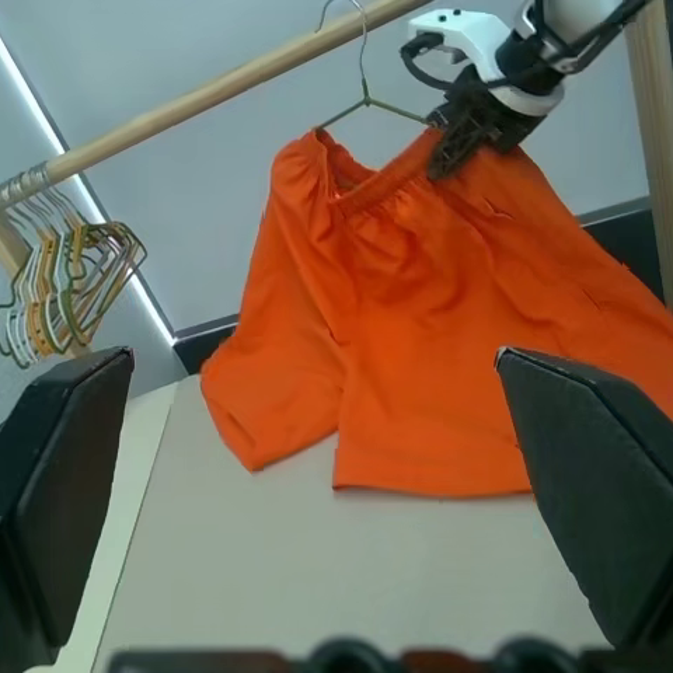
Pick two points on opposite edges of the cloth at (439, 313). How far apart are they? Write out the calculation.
True span ≈ 38.0 cm
Opposite edges: (240, 313), (668, 313)
Apparent span = 668 - 240 = 428 px
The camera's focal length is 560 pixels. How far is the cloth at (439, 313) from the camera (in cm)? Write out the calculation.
Distance from the camera = focal length × true span / apparent span = 560 × 38.0 / 428 = 49.7 cm
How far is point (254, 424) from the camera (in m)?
0.530
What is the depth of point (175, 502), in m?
0.505
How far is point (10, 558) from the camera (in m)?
0.063
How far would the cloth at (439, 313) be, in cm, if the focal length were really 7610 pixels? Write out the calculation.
Distance from the camera = focal length × true span / apparent span = 7610 × 38.0 / 428 = 675.7 cm
